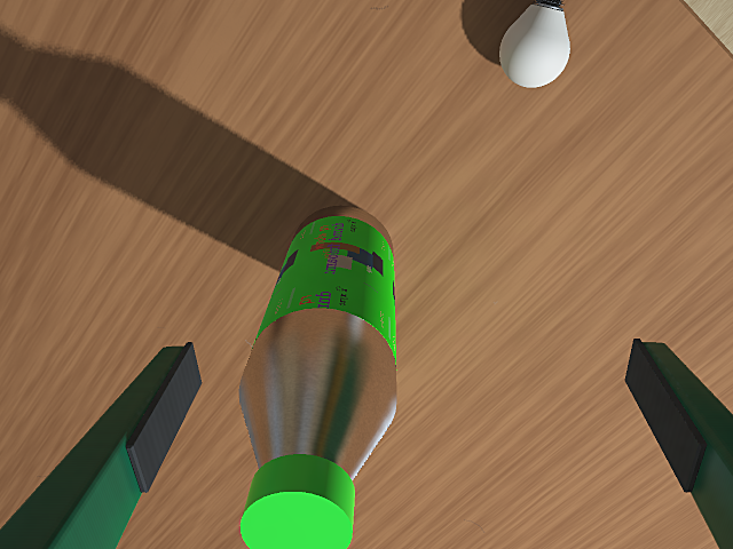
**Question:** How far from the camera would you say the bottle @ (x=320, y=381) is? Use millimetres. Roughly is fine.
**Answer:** 176 mm

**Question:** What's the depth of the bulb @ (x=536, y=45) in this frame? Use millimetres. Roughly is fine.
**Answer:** 229 mm

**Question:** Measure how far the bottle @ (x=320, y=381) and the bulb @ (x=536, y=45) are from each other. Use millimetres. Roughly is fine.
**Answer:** 162 mm

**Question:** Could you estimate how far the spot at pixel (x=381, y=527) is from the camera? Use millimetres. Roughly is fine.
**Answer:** 407 mm

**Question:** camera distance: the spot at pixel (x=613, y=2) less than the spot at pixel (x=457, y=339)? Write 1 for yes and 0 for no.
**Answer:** 1

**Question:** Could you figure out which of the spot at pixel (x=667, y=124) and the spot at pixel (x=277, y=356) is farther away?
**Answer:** The spot at pixel (x=667, y=124)

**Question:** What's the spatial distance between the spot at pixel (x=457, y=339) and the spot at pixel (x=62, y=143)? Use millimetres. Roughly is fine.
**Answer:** 232 mm

